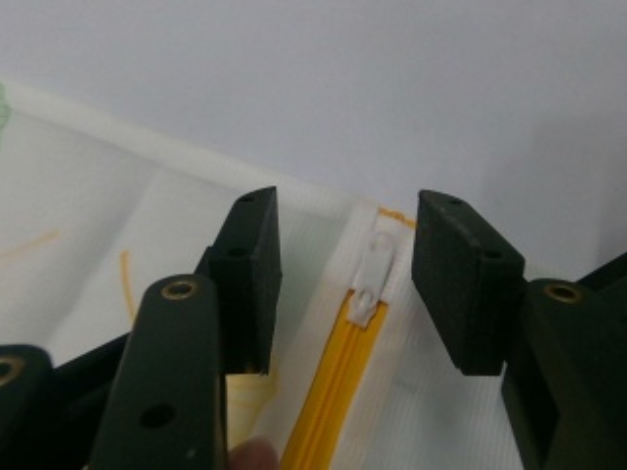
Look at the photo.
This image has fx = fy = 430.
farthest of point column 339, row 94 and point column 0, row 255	Point column 339, row 94.
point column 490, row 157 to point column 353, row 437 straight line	106 mm.
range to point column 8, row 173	136 mm.
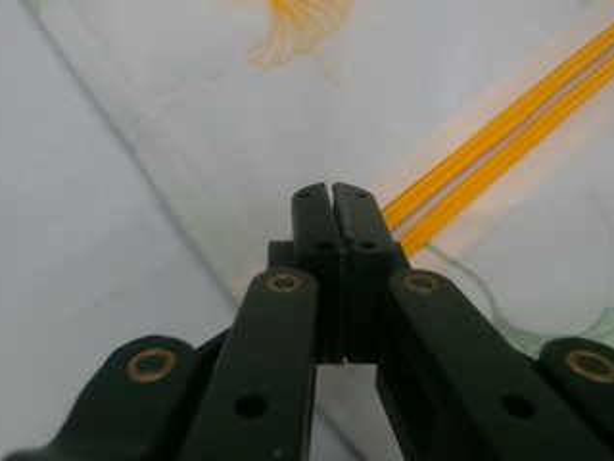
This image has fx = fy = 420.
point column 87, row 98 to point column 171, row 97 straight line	30 mm.
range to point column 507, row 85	140 mm.
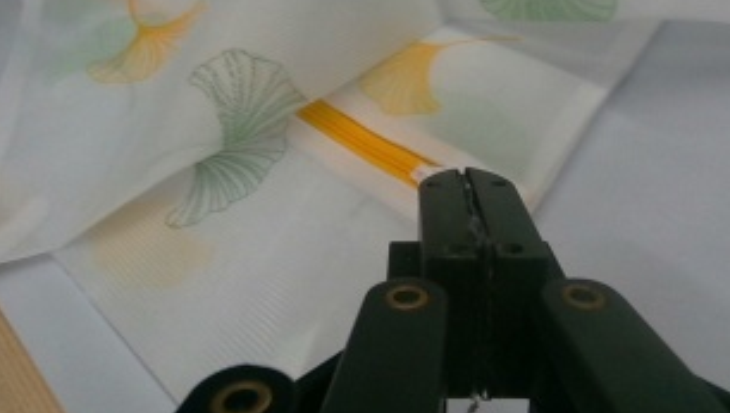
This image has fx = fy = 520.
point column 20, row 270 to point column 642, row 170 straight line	208 mm.
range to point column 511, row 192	92 mm.
